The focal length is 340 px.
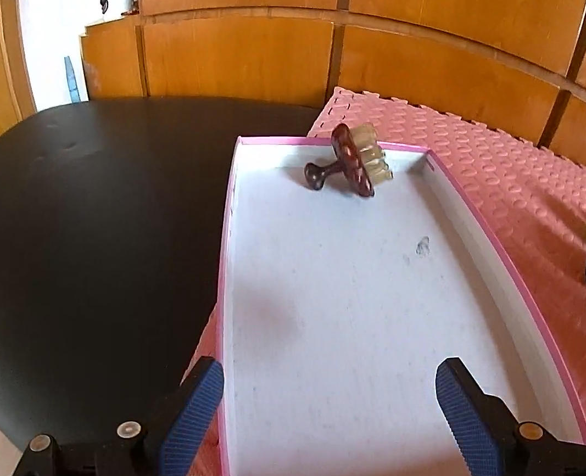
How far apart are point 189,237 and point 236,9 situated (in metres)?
0.430

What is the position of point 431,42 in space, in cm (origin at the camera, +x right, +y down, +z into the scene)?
(20.1, -30.8, 42.5)

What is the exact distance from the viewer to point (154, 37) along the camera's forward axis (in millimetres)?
531

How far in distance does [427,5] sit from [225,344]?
0.514m

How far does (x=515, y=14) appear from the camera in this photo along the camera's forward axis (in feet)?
1.118

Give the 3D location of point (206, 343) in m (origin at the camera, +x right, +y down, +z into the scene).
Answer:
(-0.051, 0.060, 0.184)

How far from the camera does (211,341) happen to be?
0.608ft

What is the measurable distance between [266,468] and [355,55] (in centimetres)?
54.0

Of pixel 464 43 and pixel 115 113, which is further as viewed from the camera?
pixel 115 113

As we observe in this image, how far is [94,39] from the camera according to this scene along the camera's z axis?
57.2cm

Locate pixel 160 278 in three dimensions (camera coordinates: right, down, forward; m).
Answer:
(-0.106, 0.030, 0.252)

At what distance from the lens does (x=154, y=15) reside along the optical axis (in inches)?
19.83

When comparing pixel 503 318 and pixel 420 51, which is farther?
pixel 420 51

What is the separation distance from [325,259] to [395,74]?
1.308 feet

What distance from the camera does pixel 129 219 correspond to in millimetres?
310

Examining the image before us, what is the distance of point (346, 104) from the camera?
45.7cm

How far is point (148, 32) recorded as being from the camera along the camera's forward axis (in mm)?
526

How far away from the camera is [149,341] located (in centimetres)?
20.9

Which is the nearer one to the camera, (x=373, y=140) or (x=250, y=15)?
(x=373, y=140)

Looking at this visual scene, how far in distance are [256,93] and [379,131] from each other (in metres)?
0.274

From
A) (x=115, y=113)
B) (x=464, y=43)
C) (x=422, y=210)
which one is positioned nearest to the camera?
(x=422, y=210)

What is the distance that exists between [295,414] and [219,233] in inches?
6.96

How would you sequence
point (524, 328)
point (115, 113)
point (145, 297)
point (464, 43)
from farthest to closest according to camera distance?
point (115, 113), point (464, 43), point (145, 297), point (524, 328)
